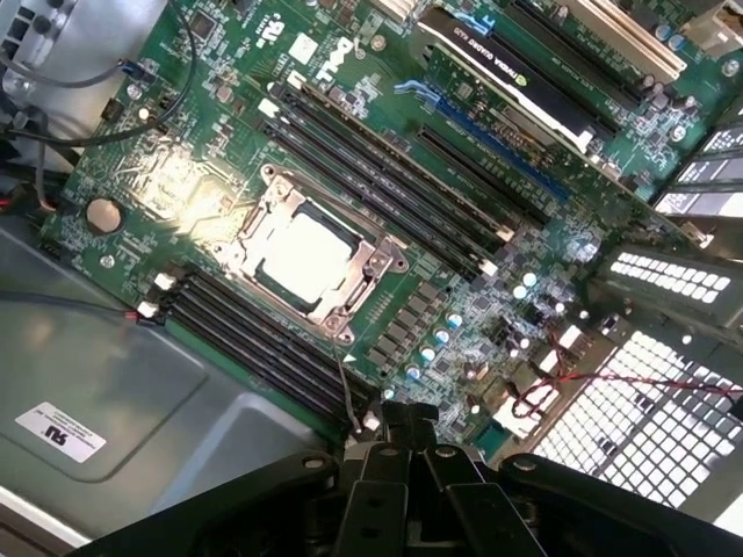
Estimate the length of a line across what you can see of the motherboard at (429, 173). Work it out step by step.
Physical size ≈ 27.1 cm
Opposite edges: (189, 24), (590, 273)
Size in pixels = √((590 − 189)² + (273 − 24)²) = 472 px
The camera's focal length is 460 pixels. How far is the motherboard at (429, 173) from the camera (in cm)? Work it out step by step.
Depth = focal length × physical size ÷ size in pixels = 460 × 27.1 ÷ 472 = 26.4 cm
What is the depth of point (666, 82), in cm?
23.9
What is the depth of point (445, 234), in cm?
26.4
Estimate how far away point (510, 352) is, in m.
0.270
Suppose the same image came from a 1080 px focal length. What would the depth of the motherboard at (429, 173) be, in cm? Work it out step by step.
Depth = focal length × physical size ÷ size in pixels = 1080 × 27.1 ÷ 472 = 62.0 cm
